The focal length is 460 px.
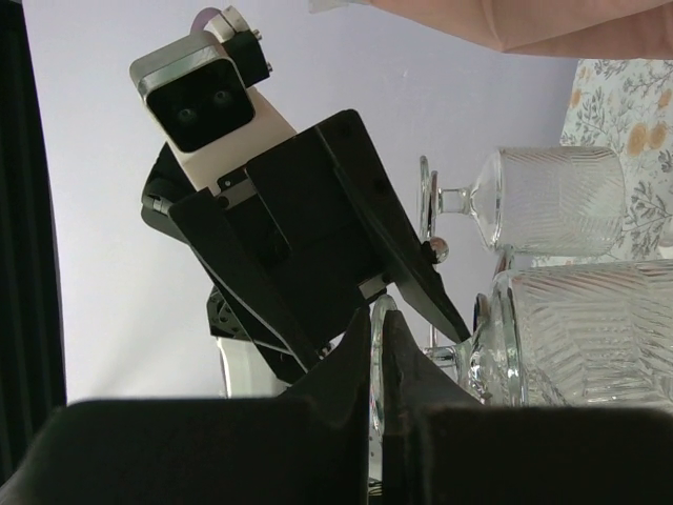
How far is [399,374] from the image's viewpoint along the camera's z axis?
0.284 ft

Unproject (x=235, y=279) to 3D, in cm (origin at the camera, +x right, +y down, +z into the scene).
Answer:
(-4.3, 1.2, 20.3)

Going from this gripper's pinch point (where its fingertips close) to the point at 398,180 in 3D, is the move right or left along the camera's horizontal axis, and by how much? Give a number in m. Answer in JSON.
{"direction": "right", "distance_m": 0.100}

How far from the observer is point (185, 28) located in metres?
0.81

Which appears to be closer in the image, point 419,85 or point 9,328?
point 419,85

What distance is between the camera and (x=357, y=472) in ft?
0.18

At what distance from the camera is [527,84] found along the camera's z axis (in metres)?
0.75

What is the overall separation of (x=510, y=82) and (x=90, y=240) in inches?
33.31

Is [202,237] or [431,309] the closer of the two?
[431,309]

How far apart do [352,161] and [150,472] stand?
0.639ft

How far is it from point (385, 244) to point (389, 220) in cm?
1.2

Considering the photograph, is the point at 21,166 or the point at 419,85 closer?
the point at 419,85

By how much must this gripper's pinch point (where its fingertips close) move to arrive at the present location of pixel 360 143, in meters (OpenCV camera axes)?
(-0.003, -0.072, 0.070)

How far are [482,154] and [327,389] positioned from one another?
789 mm

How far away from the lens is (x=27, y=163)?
7.695 ft

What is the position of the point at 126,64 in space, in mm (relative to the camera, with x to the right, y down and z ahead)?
(-363, -327, 832)

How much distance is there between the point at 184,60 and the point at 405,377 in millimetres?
179

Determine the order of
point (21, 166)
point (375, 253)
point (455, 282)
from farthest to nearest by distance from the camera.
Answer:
1. point (21, 166)
2. point (455, 282)
3. point (375, 253)

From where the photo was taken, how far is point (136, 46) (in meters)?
0.82

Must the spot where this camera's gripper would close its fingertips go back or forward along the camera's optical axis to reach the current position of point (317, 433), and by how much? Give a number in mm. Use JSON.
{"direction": "back", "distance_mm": 109}

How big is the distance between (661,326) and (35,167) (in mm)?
2788

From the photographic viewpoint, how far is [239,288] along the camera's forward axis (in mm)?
201

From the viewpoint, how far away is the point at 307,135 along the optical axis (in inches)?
8.96

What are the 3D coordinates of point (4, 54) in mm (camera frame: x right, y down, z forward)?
(-1462, -879, 2171)

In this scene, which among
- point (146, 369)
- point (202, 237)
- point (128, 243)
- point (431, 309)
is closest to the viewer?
point (431, 309)

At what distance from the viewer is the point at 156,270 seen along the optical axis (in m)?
0.94

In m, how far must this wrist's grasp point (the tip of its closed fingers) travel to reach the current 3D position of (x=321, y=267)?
0.09
